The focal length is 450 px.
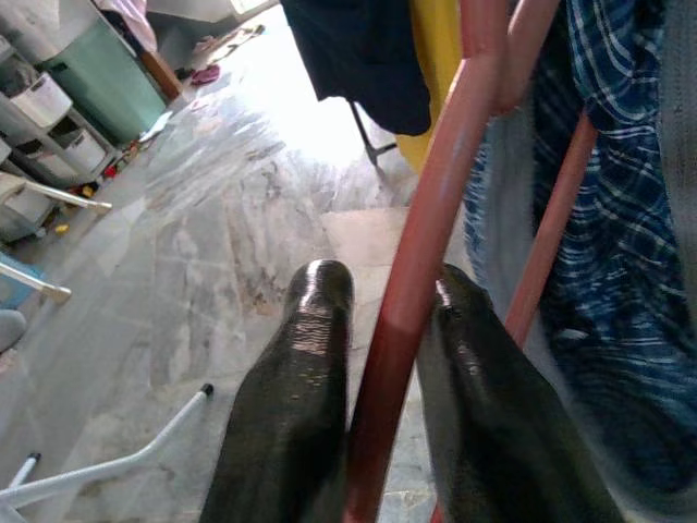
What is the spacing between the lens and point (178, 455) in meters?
1.021

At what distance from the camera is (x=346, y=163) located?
4.822 feet

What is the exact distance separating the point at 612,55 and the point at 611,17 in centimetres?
1.2

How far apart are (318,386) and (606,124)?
16.5 cm

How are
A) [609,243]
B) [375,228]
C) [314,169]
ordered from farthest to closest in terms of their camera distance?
[314,169] → [375,228] → [609,243]

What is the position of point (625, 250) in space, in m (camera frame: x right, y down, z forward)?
(0.123, -0.005, 0.200)

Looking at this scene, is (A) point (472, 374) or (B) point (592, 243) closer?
(A) point (472, 374)

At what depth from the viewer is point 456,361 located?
0.219 ft

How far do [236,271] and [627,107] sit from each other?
1268mm

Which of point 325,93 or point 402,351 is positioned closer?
point 402,351

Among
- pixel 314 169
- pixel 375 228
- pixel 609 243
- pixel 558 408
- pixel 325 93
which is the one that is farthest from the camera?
pixel 314 169

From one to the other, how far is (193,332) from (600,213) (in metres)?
1.218

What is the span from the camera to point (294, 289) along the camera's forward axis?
0.291 feet

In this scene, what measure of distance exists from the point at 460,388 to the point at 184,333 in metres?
1.314

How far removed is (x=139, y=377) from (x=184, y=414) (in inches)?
11.51

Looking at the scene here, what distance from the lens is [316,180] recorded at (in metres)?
1.478

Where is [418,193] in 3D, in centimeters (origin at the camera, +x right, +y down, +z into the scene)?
(1.2, -1.2, 8.2)

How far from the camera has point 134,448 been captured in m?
1.081

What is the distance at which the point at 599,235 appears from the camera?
200 millimetres

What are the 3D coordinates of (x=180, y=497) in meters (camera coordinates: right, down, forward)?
(-0.369, 0.510, 0.959)

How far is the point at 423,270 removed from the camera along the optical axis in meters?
0.077

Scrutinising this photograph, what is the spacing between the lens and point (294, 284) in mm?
92

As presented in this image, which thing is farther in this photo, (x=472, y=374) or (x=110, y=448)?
(x=110, y=448)
